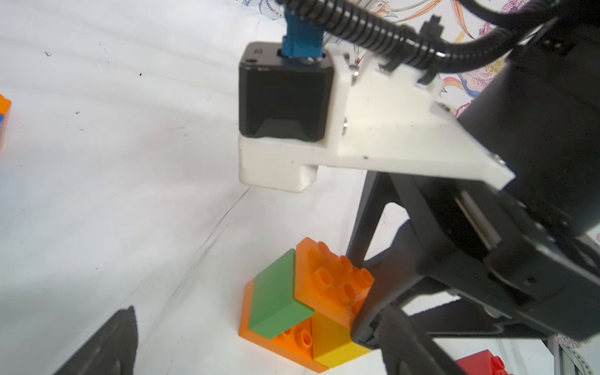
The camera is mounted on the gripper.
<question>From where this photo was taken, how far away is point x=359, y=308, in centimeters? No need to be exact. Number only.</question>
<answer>16</answer>
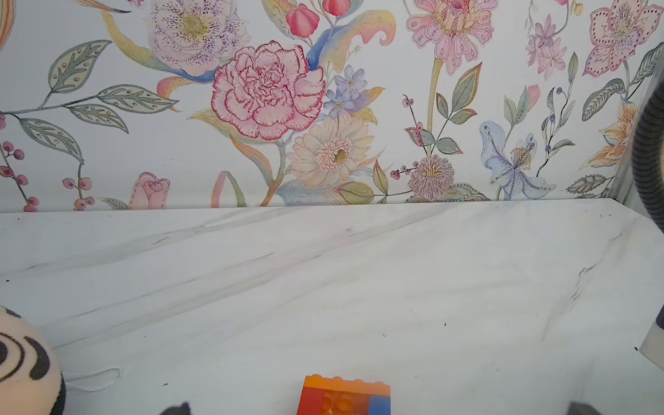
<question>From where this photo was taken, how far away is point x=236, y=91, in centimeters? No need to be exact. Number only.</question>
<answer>56</answer>
